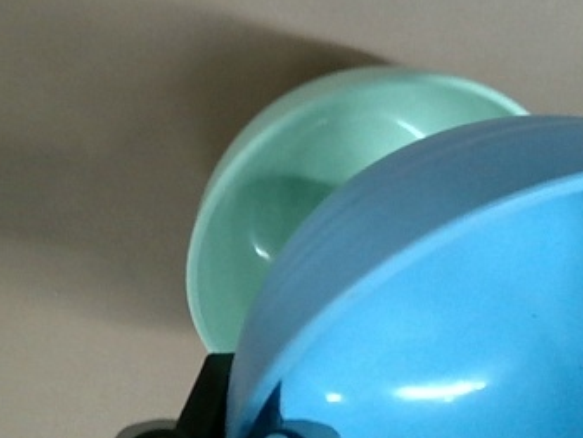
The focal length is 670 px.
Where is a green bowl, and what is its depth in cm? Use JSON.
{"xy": [301, 182], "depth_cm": 24.7}
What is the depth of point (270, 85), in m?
0.249
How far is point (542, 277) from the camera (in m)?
0.167
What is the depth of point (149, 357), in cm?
28.9
